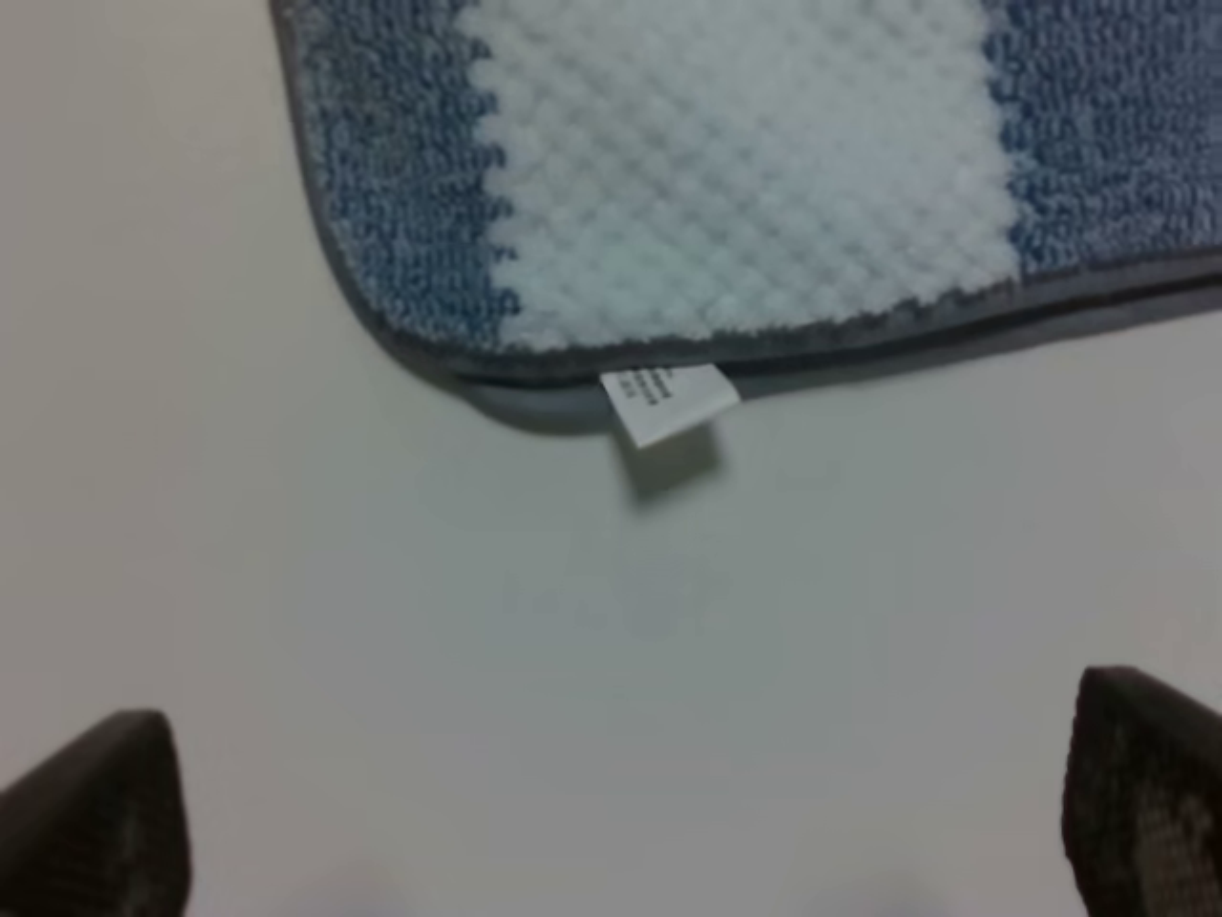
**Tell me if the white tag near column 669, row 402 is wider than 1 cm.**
Yes.

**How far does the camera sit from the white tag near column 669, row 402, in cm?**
Approximately 21 cm.

